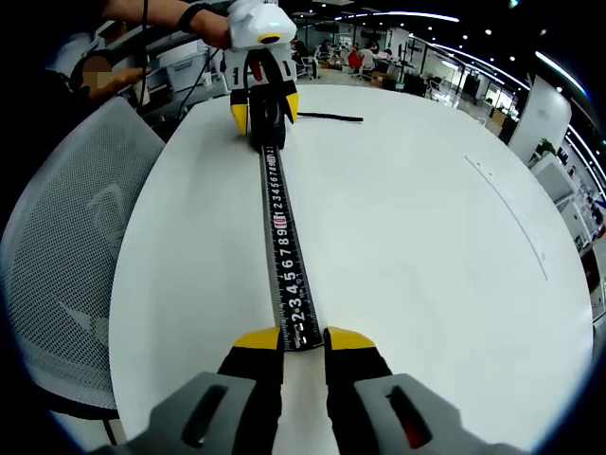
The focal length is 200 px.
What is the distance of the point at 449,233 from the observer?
0.182 metres

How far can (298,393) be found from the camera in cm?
10.4

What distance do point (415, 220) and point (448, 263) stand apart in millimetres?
59

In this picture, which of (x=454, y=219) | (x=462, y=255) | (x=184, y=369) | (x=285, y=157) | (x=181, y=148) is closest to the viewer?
(x=184, y=369)

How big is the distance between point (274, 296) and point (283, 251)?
3.6 centimetres

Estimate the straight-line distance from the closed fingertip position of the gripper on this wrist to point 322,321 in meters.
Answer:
0.012

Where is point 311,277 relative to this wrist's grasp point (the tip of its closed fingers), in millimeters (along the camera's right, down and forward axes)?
(0, -28, 29)

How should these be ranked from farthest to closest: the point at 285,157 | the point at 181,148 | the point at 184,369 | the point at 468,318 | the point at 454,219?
the point at 181,148 → the point at 285,157 → the point at 454,219 → the point at 468,318 → the point at 184,369

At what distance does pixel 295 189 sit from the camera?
21.1 cm

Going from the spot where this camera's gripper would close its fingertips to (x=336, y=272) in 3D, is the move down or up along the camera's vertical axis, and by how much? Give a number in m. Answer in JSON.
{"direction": "up", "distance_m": 0.031}

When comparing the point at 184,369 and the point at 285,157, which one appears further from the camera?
the point at 285,157

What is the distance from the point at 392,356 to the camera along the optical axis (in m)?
0.117

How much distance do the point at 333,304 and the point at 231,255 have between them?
0.094m

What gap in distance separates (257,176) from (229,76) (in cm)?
15.0

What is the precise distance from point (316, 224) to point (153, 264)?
0.167m

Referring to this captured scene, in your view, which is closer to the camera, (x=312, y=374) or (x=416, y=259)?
(x=312, y=374)

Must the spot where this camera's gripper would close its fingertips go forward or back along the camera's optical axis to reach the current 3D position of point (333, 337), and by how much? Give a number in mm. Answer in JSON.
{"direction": "back", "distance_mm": 33}

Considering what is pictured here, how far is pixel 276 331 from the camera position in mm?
98

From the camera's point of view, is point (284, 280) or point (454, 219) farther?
point (454, 219)

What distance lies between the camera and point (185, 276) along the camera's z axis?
5.91 inches

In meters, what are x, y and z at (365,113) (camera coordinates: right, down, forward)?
(0.126, -0.259, 0.361)

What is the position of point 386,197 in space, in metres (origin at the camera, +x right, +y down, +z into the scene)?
(0.090, -0.041, 0.208)

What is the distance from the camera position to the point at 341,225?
18.5 centimetres

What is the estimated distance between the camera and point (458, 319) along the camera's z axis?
128mm

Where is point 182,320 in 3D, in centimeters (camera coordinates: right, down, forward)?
(-9.9, 6.9, 12.8)

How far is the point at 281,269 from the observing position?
5.85 inches

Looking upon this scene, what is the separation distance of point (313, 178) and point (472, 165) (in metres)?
0.336
